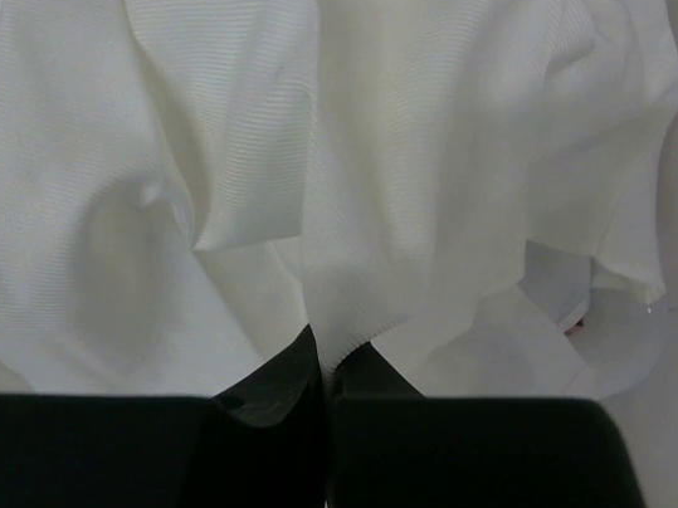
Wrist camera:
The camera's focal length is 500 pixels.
3D distance between the surface at [535, 282] and the surface at [128, 112] (meters) = 0.190
the surface at [239, 77] → the surface at [318, 298] length (meters) = 0.055
the surface at [239, 77] distance from lens (meters) = 0.115
viewer distance to the surface at [642, 264] (meters) = 0.210
